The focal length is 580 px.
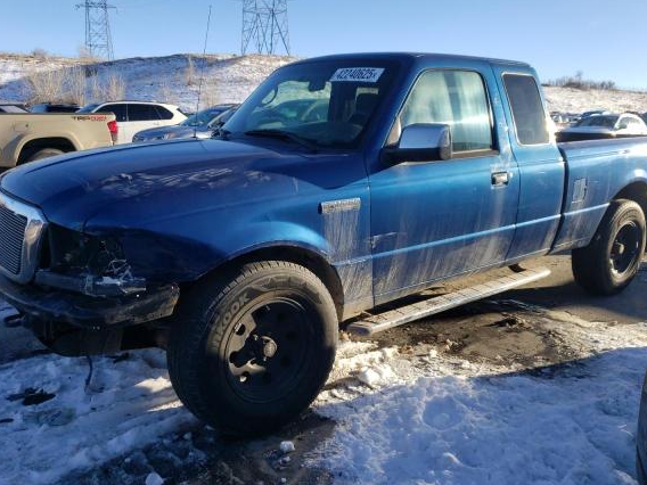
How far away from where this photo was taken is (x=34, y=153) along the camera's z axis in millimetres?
10048

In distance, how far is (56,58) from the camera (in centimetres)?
4355

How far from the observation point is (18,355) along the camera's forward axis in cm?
374

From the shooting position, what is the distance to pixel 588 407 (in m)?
3.13

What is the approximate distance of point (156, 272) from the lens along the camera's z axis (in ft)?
8.20

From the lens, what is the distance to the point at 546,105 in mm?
4485

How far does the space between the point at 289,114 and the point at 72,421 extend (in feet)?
7.16

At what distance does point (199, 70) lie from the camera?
4372 cm

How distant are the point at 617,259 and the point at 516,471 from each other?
11.2 ft

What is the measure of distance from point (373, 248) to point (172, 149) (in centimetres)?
127

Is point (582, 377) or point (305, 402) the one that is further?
point (582, 377)

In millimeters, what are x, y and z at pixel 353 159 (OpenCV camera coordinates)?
(165, -452, 3163)

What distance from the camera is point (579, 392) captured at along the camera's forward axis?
337cm

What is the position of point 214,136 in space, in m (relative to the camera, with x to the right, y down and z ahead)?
(-0.74, -0.73, 3.96)

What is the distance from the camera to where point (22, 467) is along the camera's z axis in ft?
8.61

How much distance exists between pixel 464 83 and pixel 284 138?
1313mm

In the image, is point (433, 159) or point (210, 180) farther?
point (433, 159)

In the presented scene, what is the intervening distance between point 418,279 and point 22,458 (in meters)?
2.29

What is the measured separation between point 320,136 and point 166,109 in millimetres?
13962

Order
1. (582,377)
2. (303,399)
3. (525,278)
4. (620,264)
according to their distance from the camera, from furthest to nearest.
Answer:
(620,264), (525,278), (582,377), (303,399)

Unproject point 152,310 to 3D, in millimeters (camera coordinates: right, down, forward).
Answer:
(-729, 288, 2488)

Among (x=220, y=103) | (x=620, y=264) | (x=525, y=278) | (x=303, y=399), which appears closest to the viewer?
(x=303, y=399)

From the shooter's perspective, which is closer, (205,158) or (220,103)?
(205,158)
